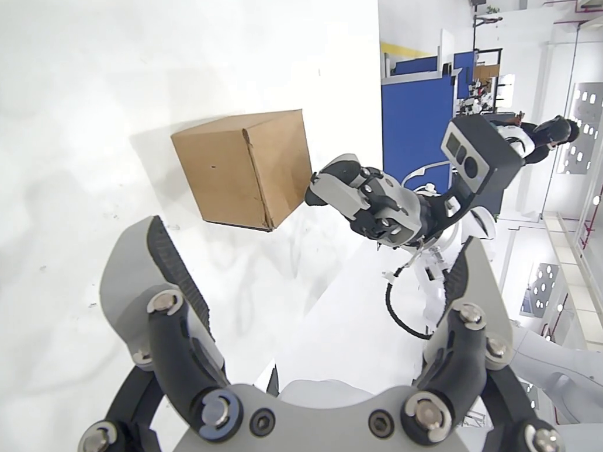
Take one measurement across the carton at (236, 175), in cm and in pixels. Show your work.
True span: about 10.9 cm
Endpoints: (189, 184), (310, 163)
Apparent span = sqrt((310 - 189)^2 + (184 - 163)^2) = 123 px
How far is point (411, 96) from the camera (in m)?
1.09
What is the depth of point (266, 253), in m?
0.36
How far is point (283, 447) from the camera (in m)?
0.05
